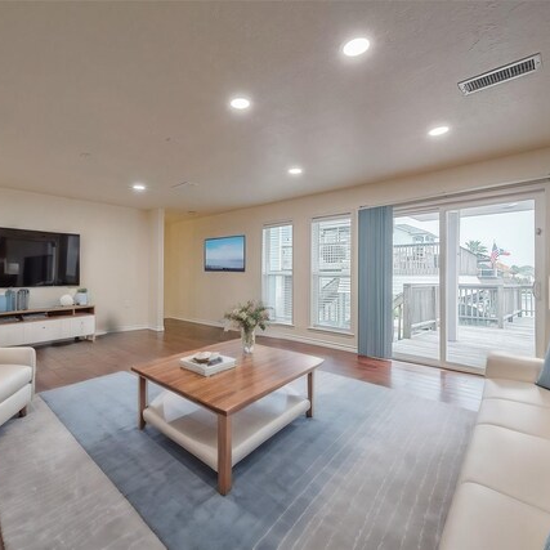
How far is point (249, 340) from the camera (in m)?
2.70
